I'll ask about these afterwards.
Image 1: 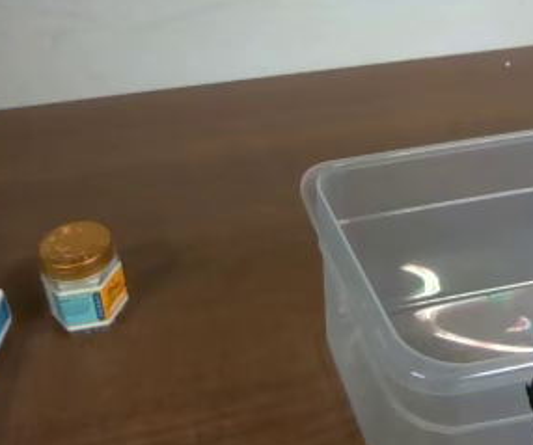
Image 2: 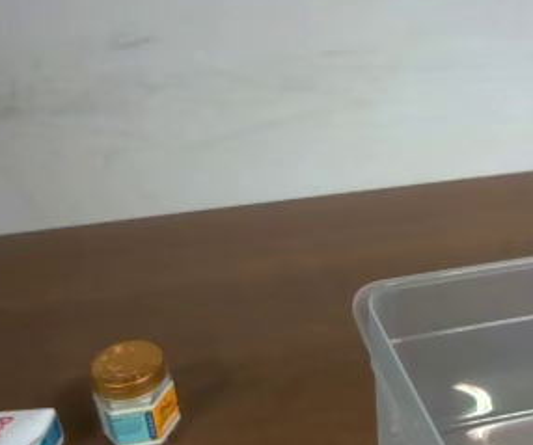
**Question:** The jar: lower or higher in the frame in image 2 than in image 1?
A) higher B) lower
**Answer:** B)

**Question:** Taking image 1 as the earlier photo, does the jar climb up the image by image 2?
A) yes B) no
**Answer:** B)

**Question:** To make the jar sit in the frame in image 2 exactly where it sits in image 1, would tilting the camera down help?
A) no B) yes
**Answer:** B)

